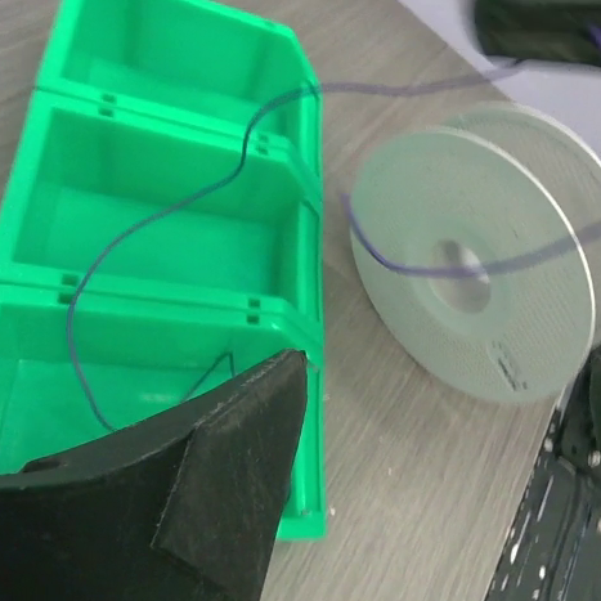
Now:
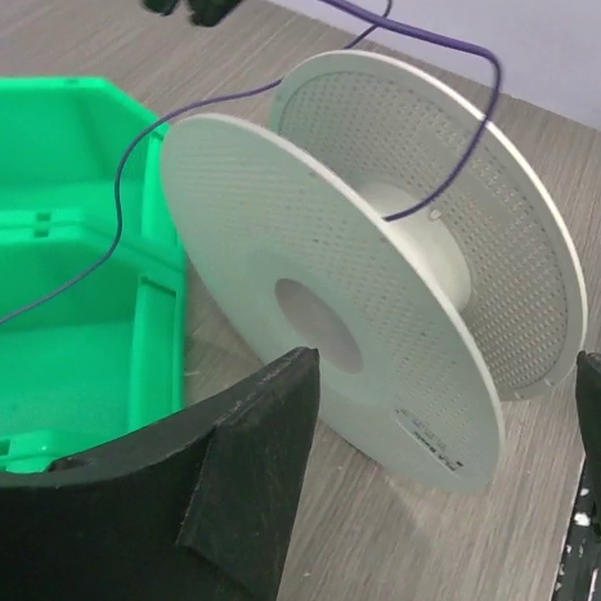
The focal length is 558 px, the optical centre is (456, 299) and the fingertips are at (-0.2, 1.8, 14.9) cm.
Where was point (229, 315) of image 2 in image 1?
[373, 250]
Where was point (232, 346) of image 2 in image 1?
[340, 268]
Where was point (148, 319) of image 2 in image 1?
[306, 233]
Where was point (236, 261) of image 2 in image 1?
[412, 218]
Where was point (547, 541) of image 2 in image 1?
[527, 452]
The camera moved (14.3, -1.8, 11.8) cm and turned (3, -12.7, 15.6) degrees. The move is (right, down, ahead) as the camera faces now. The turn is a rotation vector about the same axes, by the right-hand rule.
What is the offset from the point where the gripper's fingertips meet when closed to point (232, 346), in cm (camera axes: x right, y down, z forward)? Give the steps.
Same point in image 1: (340, 268)
Lens distortion: small
Without the rotation = (340, 268) rotated by (-3, 12.7, -15.6) degrees = (464, 312)
Disparity in x = 464 - 232 = 232 px
Pixels from centre = 464 - 456 = 8 px
Depth = (focal length · move right - pixels from centre · move ahead) / disparity = (558 · 14.3 - 8 · 11.8) / 232 = (7979.4 - 94.4) / 232 = 7885 / 232 = 34.0 cm
Right of the camera = (x - centre x) · depth / focal length = (232 - 456) · 34.0 / 558 = -13.6 cm
Down from the camera = (y - centre y) · depth / focal length = (346 - 299) · 34.0 / 558 = 2.9 cm
Offset = (right, down, depth) - fingertips = (-13.6, 2.9, 34.0) - (-0.2, 1.8, 14.9) = (-13.4, 1.1, 19.1) cm
Between the fingers? no
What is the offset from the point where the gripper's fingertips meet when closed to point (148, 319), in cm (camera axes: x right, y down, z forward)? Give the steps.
Same point in image 1: (306, 233)
Lens distortion: small
Without the rotation = (306, 233) rotated by (-3, 12.7, -15.6) degrees = (424, 289)
Disparity in x = 424 - 148 = 276 px
Pixels from centre = 424 - 456 = -32 px
Depth = (focal length · move right - pixels from centre · move ahead) / disparity = (558 · 14.3 - (-32) · 11.8) / 276 = (7979.4 - (-377.6)) / 276 = 8357 / 276 = 30.3 cm
Right of the camera ≈ -16.9 cm
Down from the camera ≈ 1.1 cm
Offset = (right, down, depth) - fingertips = (-16.9, 1.1, 30.3) - (-0.2, 1.8, 14.9) = (-16.7, -0.7, 15.4) cm
Between the fingers? no
